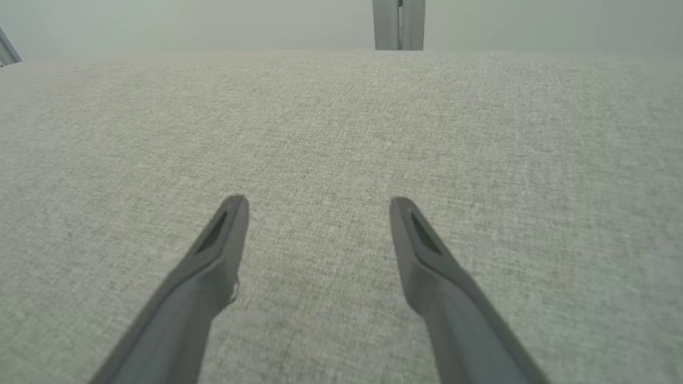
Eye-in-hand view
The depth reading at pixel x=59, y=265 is 13.3 centimetres.
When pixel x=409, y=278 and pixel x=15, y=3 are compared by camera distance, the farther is pixel x=15, y=3.
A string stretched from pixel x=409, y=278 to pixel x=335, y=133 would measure 10.5 centimetres.
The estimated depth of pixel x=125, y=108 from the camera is 23.3 centimetres.
